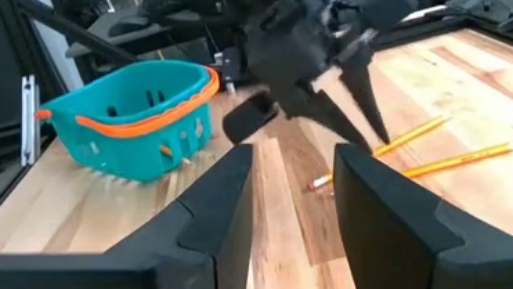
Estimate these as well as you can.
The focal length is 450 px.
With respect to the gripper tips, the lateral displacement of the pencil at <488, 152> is 21 cm to the right.
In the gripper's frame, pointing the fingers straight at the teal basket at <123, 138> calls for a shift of 15 cm to the left and 17 cm down.
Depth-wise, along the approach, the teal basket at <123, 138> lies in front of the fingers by 33 cm.
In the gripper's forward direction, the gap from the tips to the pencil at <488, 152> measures 27 cm.
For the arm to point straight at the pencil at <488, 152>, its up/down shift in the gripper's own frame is 15 cm down.
